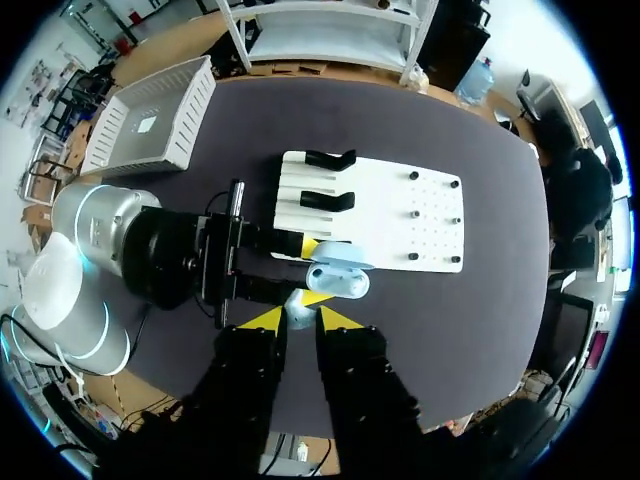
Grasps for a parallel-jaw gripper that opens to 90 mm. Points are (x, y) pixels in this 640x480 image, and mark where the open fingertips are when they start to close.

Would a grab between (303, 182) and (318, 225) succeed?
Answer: Yes

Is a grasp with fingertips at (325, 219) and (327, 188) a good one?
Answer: Yes

